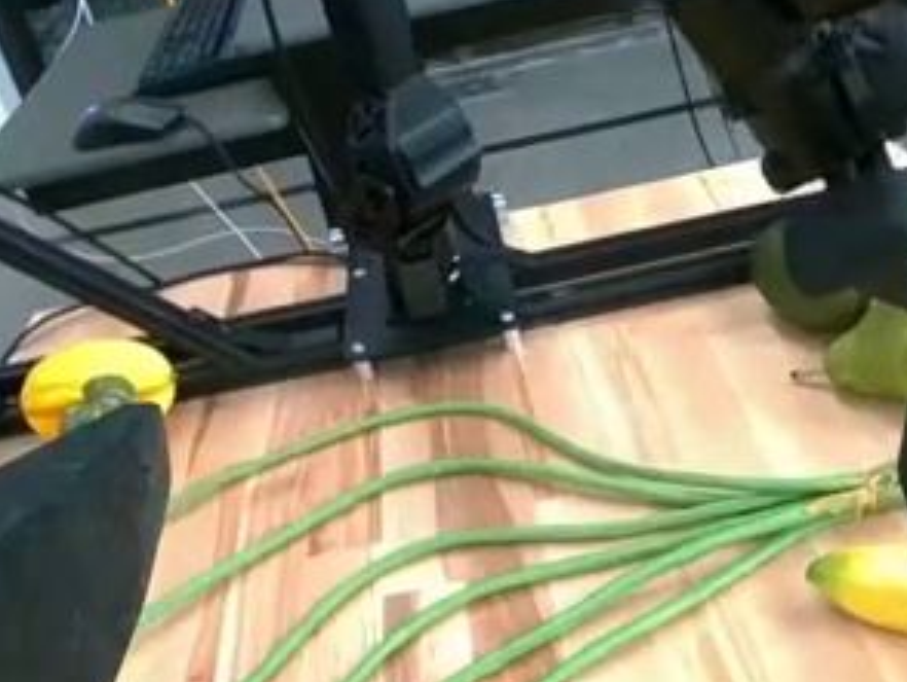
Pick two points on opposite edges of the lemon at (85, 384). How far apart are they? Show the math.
Physical size ≈ 10.6 cm
Opposite edges: (19, 401), (171, 364)
Apparent size = √((171 − 19)² + (401 − 364)²) = 156 px
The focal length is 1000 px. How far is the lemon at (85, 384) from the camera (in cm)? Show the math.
Distance = focal length × physical size / apparent size = 1000 × 10.6 / 156 = 67.9 cm
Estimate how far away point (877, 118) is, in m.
0.480
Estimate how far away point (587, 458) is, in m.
0.581
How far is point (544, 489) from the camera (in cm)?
57.3
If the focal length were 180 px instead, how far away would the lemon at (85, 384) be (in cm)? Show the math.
Distance = focal length × physical size / apparent size = 180 × 10.6 / 156 = 12.2 cm
